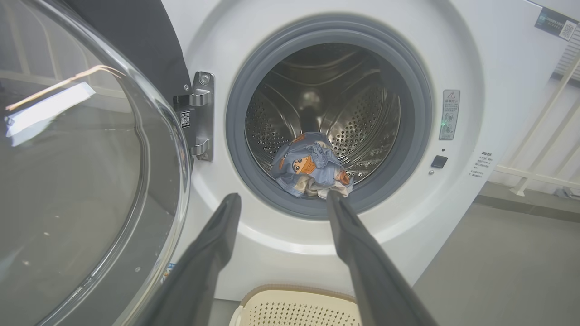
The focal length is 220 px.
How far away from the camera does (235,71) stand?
31.2 cm

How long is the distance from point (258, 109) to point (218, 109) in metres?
0.364

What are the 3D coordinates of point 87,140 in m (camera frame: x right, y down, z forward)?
(-0.154, -0.026, 0.163)

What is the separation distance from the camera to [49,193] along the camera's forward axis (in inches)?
5.94

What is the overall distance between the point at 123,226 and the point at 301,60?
56.3 centimetres

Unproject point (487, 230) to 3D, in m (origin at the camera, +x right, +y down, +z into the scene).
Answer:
(0.991, 0.280, 1.081)

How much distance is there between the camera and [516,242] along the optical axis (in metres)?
1.034

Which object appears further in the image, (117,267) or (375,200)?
(375,200)

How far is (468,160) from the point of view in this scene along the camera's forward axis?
0.361 meters

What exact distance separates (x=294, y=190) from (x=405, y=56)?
0.961 ft

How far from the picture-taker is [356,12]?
279mm

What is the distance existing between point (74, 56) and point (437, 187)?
50.0 centimetres

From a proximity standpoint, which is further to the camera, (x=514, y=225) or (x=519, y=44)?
(x=514, y=225)

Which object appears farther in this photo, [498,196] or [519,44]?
[498,196]

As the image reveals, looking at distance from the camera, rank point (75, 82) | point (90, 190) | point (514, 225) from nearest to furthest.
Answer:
1. point (75, 82)
2. point (90, 190)
3. point (514, 225)

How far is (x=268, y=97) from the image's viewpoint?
0.669 meters

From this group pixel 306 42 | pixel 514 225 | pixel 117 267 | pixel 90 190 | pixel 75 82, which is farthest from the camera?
pixel 514 225

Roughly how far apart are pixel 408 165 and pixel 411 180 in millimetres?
37

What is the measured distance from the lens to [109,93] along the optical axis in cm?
16.3

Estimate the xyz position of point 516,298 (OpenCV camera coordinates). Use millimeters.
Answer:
(794, 433, 734)

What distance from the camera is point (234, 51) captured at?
0.300 metres

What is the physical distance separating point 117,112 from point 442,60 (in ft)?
1.288

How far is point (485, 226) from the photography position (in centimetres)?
110.7
